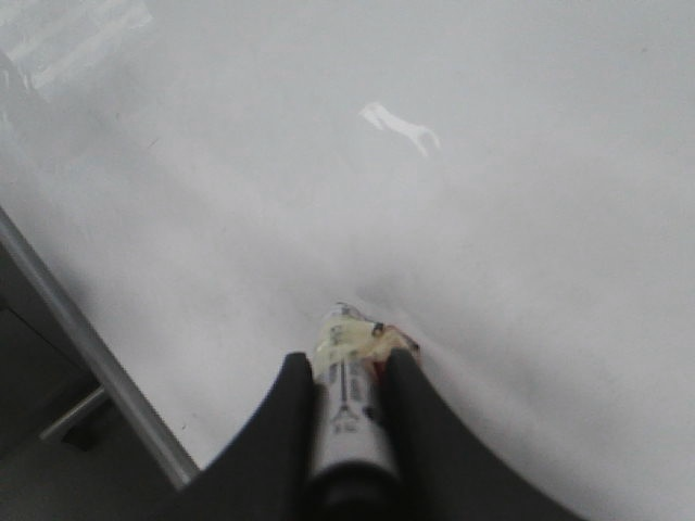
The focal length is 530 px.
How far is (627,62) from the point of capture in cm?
15.4

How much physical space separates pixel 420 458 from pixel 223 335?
0.20 metres

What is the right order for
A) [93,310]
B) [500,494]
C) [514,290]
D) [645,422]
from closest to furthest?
[500,494], [645,422], [514,290], [93,310]

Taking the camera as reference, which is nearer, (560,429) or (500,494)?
(500,494)

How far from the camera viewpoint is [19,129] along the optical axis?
0.39 metres

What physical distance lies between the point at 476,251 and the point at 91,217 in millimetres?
255

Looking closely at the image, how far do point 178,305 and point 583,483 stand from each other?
0.21 meters

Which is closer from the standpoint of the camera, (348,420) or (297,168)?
(348,420)

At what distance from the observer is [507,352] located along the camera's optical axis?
0.588 feet

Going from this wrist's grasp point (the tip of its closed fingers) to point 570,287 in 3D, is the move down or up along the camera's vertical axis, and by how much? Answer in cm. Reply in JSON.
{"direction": "up", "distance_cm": 2.0}

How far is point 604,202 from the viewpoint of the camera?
15.9 centimetres

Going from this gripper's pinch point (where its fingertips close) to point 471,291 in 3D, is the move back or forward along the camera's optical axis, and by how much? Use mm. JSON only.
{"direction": "forward", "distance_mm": 68}

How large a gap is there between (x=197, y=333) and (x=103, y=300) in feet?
0.30

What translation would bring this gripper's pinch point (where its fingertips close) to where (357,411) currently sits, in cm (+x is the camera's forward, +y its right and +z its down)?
(-2.5, 0.0, -0.4)

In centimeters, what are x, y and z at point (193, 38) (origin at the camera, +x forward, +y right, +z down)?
(26.6, -7.8, -10.5)

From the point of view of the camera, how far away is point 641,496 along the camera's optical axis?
0.517ft

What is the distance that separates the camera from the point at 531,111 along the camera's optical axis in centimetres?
17.0

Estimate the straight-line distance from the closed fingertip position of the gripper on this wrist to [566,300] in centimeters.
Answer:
8.4

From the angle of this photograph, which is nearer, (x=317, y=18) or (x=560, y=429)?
(x=560, y=429)

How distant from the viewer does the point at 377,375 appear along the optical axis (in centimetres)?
10.8

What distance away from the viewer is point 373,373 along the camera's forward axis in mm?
108

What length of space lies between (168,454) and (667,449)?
0.24 meters

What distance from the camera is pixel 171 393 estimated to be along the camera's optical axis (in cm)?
29.3

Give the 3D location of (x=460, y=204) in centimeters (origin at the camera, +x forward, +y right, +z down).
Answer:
(18.6, 3.8, -1.6)

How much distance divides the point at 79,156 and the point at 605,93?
306 millimetres

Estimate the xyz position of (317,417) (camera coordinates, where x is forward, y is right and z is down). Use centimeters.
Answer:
(9.3, -0.6, 2.9)

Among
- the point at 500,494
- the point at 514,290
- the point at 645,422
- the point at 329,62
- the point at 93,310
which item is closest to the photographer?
the point at 500,494
